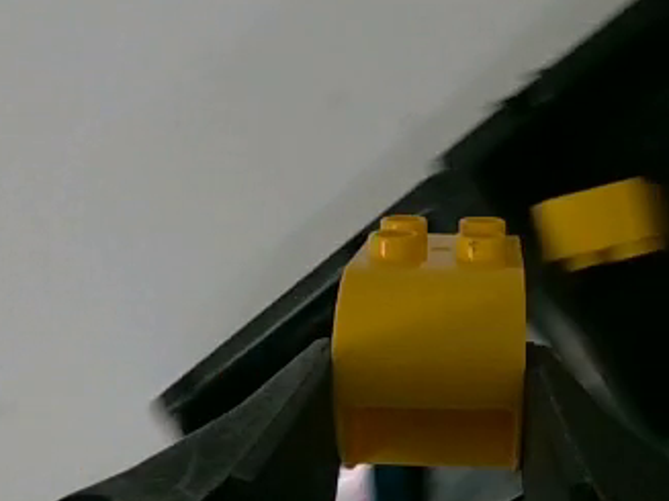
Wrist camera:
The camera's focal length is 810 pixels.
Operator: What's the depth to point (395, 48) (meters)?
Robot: Its depth is about 0.347 meters.
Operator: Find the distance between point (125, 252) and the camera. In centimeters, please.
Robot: It's about 41.9 centimeters away.
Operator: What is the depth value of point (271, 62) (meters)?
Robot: It's about 0.377 meters away.
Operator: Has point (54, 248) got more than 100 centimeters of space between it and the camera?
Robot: no
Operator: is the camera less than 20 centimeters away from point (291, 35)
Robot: no
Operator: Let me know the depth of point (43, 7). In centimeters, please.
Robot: Point (43, 7) sits about 44.2 centimeters away.
